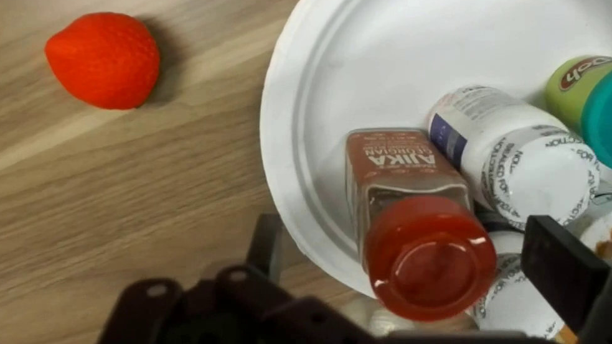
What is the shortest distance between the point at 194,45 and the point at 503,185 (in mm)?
161

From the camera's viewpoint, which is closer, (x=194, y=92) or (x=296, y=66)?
(x=296, y=66)

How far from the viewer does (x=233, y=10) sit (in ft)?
0.743

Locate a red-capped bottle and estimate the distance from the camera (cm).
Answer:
(419, 221), 14.7 cm

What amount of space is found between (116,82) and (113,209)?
0.096m

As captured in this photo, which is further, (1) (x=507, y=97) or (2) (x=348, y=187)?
(2) (x=348, y=187)

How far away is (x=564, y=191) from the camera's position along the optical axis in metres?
0.164

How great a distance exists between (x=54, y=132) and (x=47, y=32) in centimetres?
5.3

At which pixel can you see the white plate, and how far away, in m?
(452, 27), 0.226 m

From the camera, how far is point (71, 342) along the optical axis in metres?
0.304

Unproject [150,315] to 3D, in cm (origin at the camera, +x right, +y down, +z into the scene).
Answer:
(-3.3, 3.1, 9.9)

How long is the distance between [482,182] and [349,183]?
0.061 m

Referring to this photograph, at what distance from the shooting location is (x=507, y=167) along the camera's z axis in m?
0.163

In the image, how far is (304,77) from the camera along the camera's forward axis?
218 millimetres

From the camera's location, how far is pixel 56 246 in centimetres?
27.7

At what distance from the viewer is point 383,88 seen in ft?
0.778

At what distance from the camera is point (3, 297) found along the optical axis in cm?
29.1

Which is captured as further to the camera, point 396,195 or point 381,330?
point 381,330

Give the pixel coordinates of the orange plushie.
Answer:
(104, 63)

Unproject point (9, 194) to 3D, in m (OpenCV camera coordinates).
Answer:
(-0.168, 0.013, 0.265)
